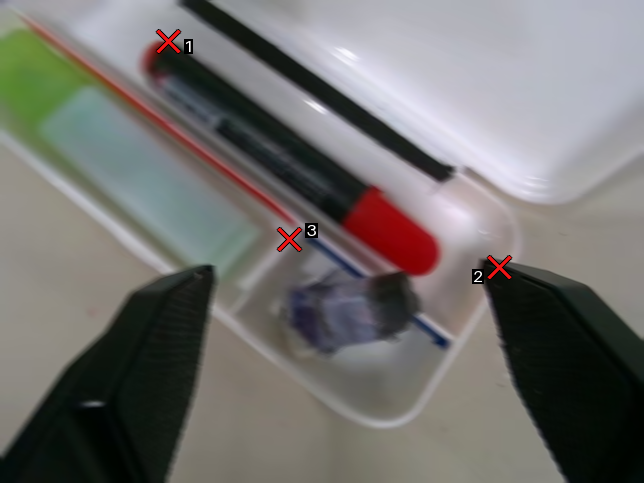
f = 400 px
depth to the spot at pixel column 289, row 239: 13.4 centimeters
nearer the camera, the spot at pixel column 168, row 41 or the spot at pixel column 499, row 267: the spot at pixel column 499, row 267
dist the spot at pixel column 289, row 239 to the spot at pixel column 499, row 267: 6.6 centimeters
